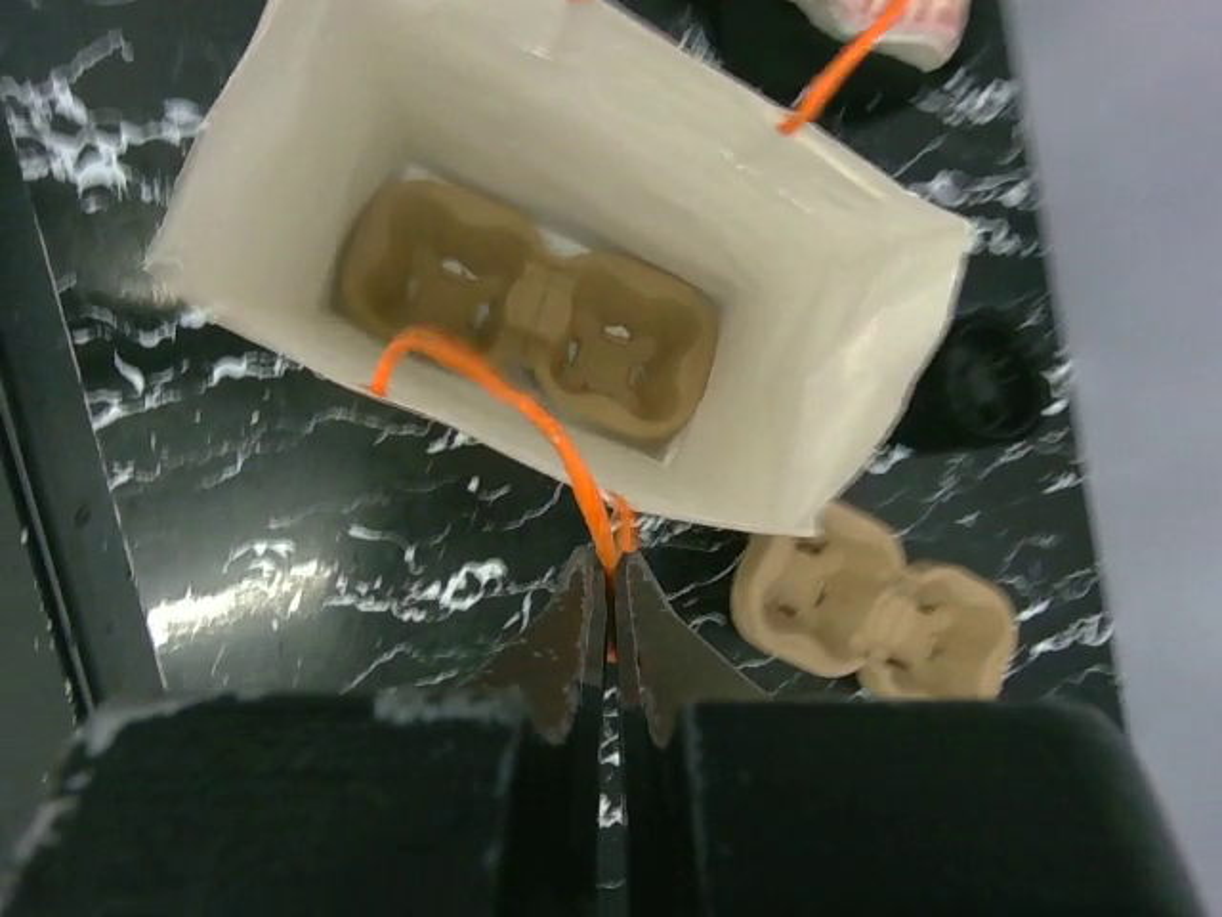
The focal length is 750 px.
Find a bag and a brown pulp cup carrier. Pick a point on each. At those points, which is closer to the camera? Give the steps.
Bag: at (554, 106), depth ≈ 27.3 cm
Brown pulp cup carrier: at (833, 602), depth ≈ 51.7 cm
Comparison: 27.3 < 51.7
Closer to the camera: bag
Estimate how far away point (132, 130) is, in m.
0.415
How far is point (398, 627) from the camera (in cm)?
46.3
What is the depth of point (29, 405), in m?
0.404
